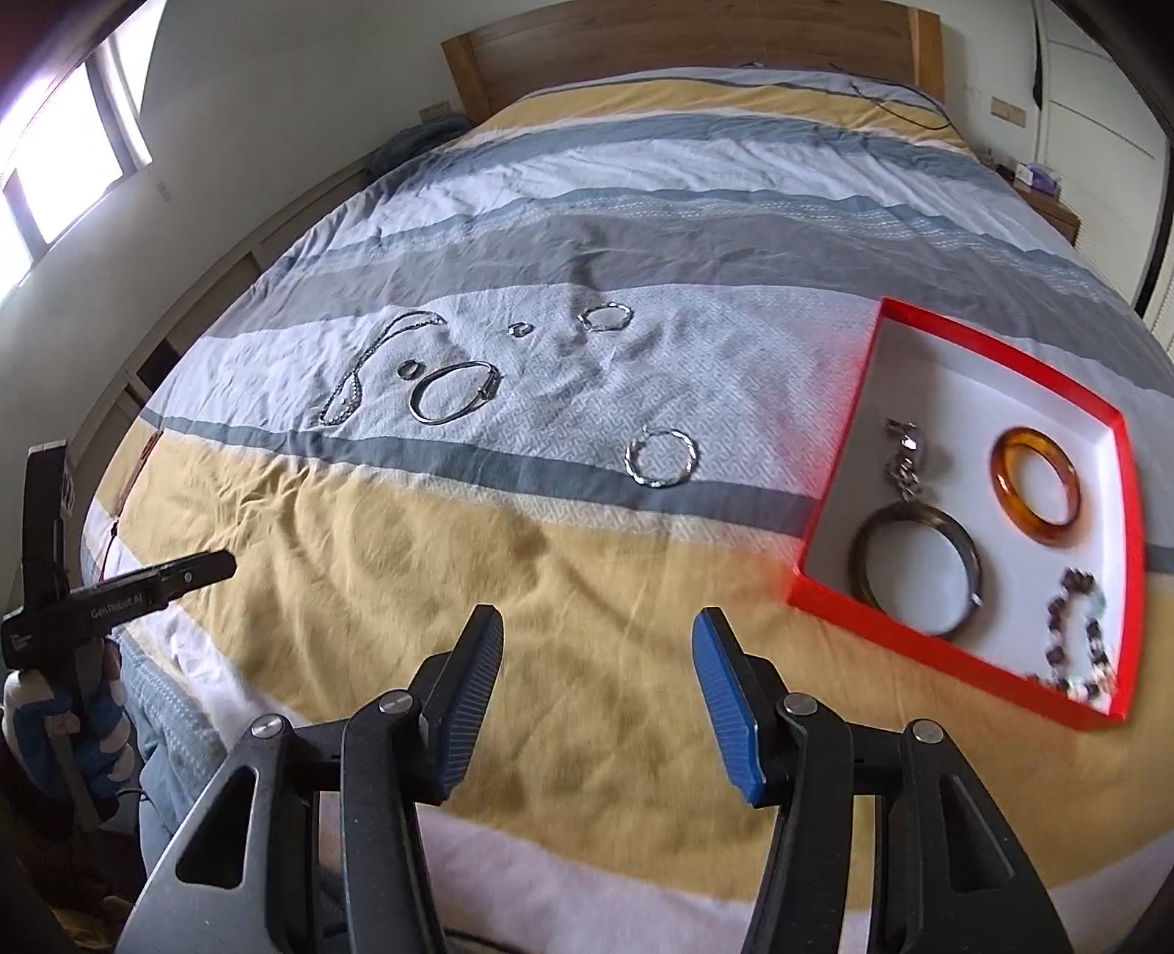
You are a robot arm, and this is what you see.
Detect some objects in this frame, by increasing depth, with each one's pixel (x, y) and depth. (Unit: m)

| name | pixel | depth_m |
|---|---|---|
| dark bangle bracelet | [934, 518] | 0.183 |
| silver ring | [487, 391] | 0.302 |
| silver chain necklace | [353, 401] | 0.340 |

